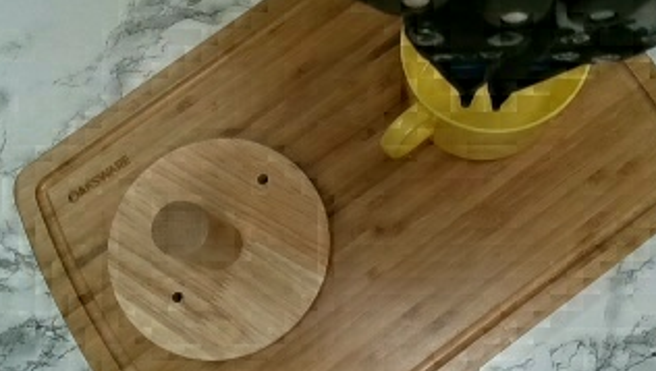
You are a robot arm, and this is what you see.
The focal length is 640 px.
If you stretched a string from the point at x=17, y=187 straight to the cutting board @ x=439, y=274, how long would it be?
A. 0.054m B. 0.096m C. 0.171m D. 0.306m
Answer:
D
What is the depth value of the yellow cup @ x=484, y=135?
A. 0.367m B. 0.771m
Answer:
A
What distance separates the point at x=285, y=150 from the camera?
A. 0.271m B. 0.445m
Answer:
B
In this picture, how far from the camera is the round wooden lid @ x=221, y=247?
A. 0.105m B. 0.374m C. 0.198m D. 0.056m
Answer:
B
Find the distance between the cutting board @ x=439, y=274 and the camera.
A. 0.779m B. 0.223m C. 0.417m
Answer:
C
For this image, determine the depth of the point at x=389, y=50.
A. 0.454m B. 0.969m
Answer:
A
